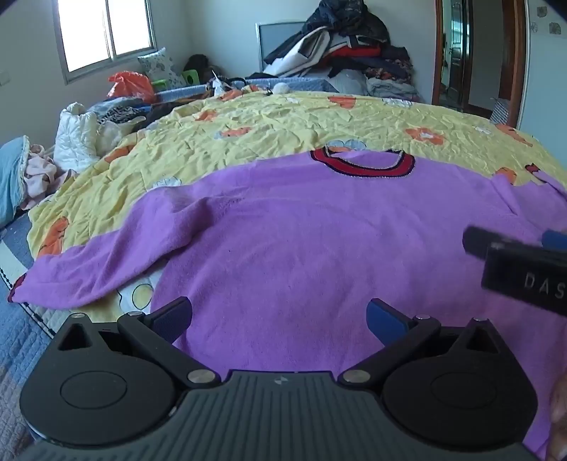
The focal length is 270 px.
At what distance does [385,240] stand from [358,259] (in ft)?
0.14

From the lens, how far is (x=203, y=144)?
0.52 metres

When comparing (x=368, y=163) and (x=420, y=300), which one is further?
(x=368, y=163)

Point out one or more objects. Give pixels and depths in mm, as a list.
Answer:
- bed (284, 121): 583 mm

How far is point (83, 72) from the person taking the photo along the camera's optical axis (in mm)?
1396

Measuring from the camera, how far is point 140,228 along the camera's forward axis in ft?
1.04

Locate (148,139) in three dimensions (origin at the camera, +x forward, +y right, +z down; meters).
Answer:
(0.570, -0.330, -0.247)

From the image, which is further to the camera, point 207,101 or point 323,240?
point 207,101

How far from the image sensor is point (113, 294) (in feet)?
0.85

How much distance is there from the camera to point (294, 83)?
0.99 metres

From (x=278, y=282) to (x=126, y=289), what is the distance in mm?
173

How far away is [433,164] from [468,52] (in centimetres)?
409.6

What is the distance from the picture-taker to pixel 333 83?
178.9 centimetres

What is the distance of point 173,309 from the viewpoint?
0.12 meters

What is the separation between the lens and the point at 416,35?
63.56 inches

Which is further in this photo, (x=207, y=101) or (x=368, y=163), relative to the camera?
(x=207, y=101)

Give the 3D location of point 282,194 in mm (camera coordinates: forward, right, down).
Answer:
(354, 4, -59)

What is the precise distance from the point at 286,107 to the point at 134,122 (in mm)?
508
